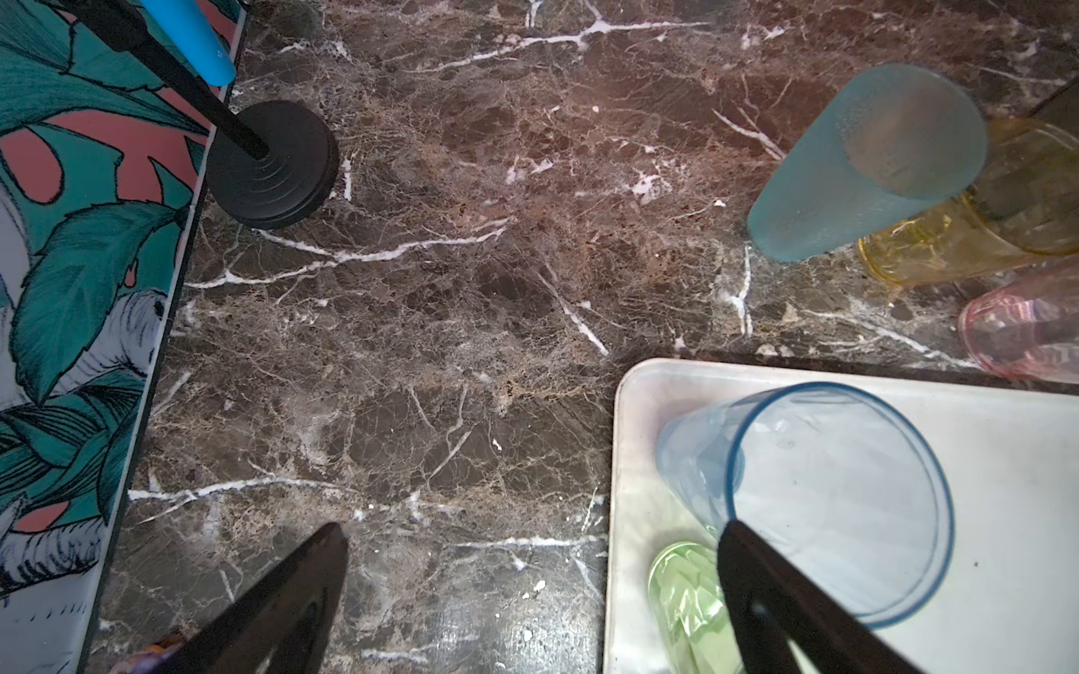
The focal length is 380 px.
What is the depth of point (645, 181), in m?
0.329
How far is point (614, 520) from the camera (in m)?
0.272
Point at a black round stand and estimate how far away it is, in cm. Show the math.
Pixel: (271, 190)
Endpoints: (226, 212), (320, 118)
Apparent span = √((320 - 226)² + (212 - 118)²) = 133 px
Real span ≈ 11.1 cm
Depth = focal length · real span / apparent span = 380 · 11.1 / 133 = 31.7 cm
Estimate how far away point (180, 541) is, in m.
0.286
